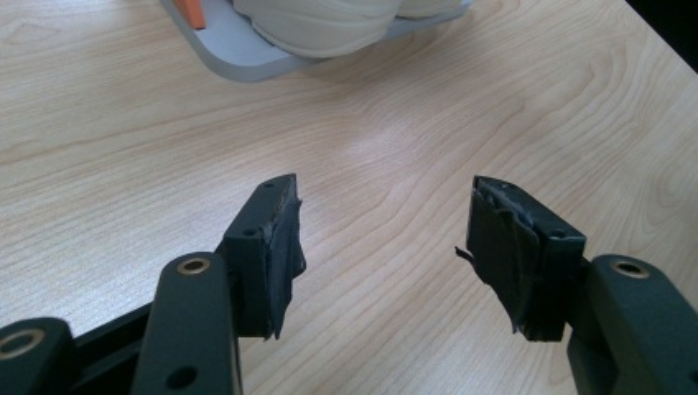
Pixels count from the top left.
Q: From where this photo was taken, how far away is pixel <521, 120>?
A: 10.6 inches.
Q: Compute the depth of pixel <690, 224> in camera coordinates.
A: 11.5 inches.
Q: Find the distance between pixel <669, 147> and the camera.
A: 13.2 inches.
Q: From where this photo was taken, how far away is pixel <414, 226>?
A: 7.6 inches.
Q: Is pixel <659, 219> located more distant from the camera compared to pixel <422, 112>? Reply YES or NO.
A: YES.
